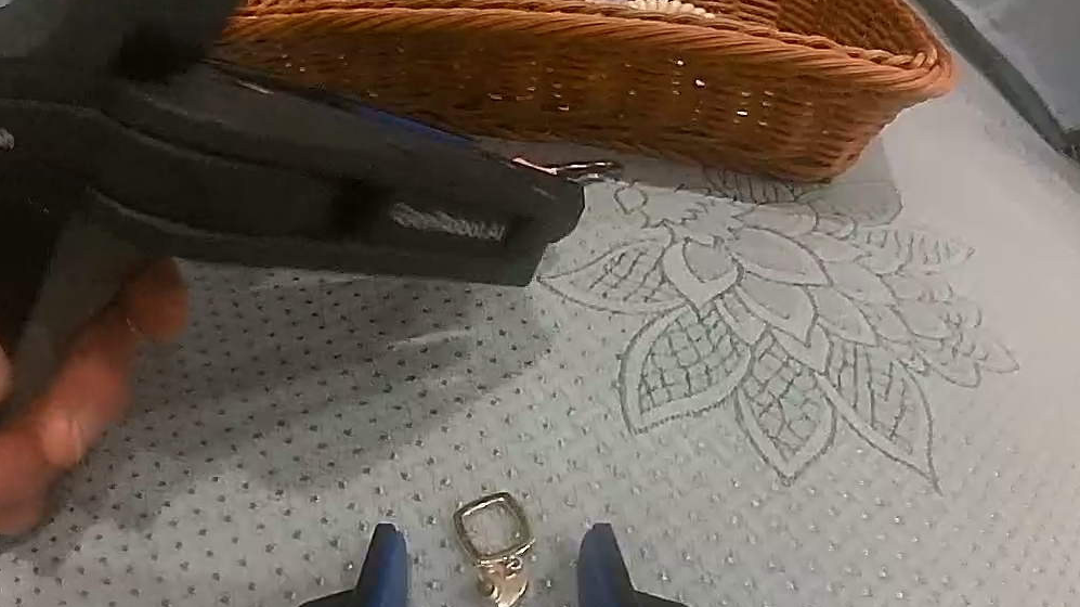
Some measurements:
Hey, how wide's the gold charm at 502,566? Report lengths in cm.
1.3 centimetres
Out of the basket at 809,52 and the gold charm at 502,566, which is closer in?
the gold charm
